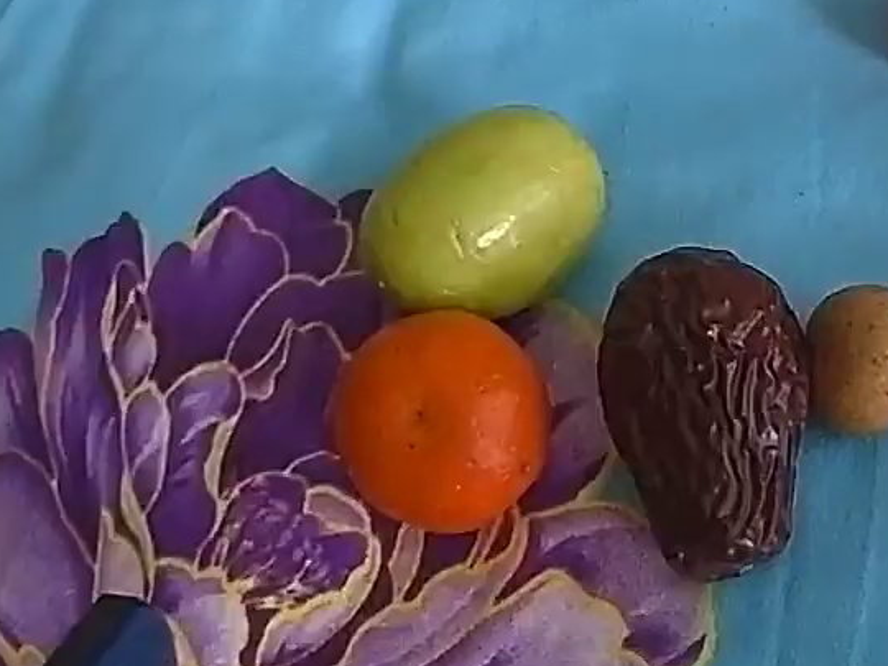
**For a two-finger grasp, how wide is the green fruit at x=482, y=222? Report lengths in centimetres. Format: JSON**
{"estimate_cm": 5}

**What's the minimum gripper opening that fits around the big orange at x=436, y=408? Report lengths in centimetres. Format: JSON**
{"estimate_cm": 4}

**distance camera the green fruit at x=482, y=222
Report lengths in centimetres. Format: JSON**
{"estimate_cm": 18}

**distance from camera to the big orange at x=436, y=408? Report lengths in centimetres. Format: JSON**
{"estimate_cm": 16}

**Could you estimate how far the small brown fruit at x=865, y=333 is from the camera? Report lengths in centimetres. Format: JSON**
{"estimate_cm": 17}

